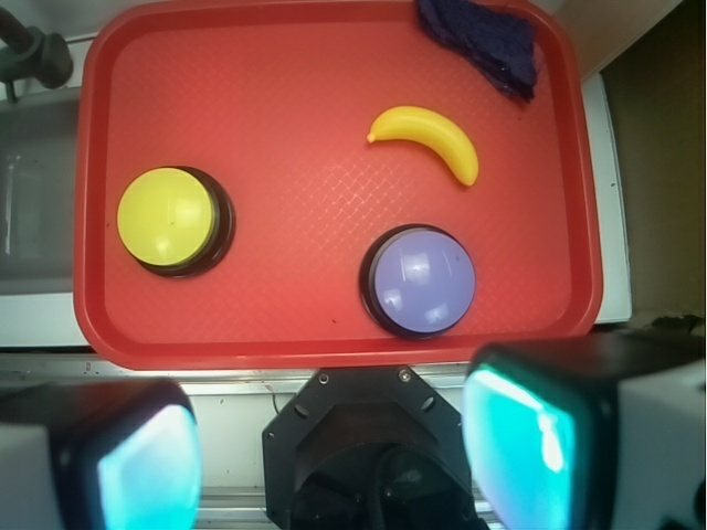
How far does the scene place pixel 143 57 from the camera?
29.4 cm

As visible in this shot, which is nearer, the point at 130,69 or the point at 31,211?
the point at 130,69

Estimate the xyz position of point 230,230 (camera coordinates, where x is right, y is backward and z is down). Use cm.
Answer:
(-8.0, -27.7, -3.1)

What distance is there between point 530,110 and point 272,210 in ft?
0.76

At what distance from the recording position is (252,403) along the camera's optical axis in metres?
0.28

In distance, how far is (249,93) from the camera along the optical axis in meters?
0.29

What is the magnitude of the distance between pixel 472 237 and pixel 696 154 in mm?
173

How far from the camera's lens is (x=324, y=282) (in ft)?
0.94

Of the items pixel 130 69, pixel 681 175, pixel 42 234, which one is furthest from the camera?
pixel 42 234

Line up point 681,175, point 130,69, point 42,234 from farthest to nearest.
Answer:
point 42,234
point 130,69
point 681,175

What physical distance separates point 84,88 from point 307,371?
289mm

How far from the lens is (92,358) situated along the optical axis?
0.29m

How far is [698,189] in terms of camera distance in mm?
236

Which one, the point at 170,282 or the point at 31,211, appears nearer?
the point at 170,282

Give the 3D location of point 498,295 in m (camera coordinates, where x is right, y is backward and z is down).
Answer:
(0.130, -0.287, 0.020)

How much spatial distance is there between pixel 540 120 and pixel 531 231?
9.5cm

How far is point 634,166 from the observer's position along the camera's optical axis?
0.29 meters

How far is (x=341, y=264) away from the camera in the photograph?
0.939 ft

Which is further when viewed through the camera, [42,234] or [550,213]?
[42,234]

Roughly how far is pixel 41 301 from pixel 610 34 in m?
0.52

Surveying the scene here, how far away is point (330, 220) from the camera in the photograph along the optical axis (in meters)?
0.29

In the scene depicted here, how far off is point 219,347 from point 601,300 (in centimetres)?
30.5

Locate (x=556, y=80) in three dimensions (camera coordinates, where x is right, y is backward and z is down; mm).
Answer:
(189, -295, -163)
